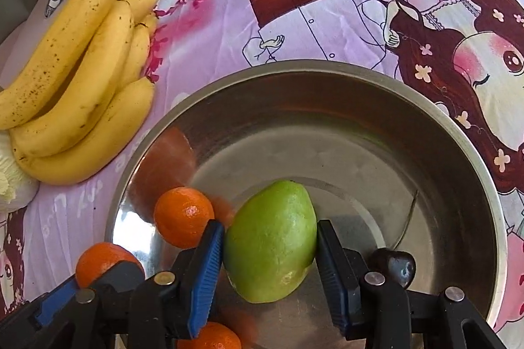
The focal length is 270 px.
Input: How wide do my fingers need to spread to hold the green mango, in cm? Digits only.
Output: 3.7
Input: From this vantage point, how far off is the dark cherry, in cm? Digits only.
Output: 11.6
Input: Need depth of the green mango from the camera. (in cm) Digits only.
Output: 10.0
